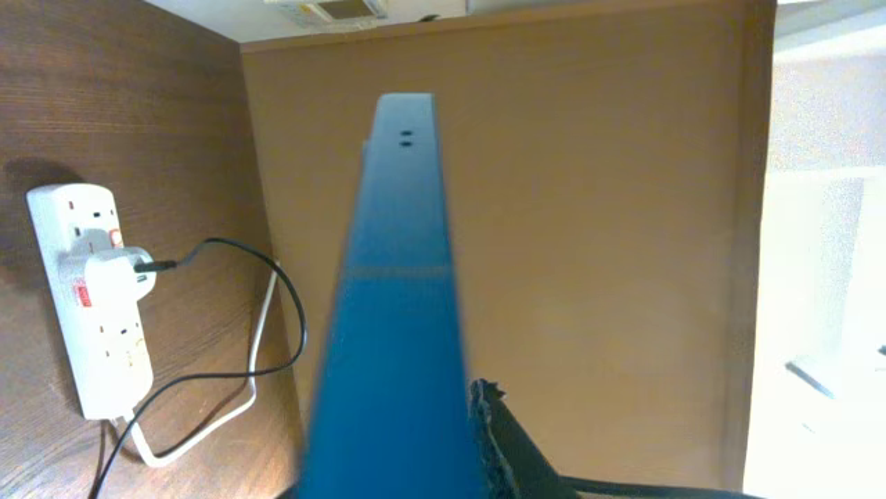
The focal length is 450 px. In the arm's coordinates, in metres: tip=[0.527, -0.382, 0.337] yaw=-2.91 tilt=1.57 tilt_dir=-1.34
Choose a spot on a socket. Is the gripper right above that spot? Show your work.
Socket: at (87, 258)
Where the gripper would land: left of the image
Error right in the image: about 0.050 m
Error up in the image: about 0.244 m
Image right, in the arm's axes = (cos(yaw), sin(yaw)) = (cos(-2.91), sin(-2.91)) = (-0.973, -0.230)
Image up, in the arm's axes = (-sin(yaw), cos(yaw)) = (0.230, -0.973)
Move = error right * image right + error up * image up = 0.050 * (-0.973, -0.230) + 0.244 * (0.230, -0.973) = (0.007, -0.249) m
Target = tip + move = (0.527, -0.382) + (0.007, -0.249) = (0.534, -0.631) m
Distance to move = sqrt(0.007^2 + (-0.249)^2) = 0.249 m
Lined up (within 0.02 m)? 0.249 >= 0.02, so no
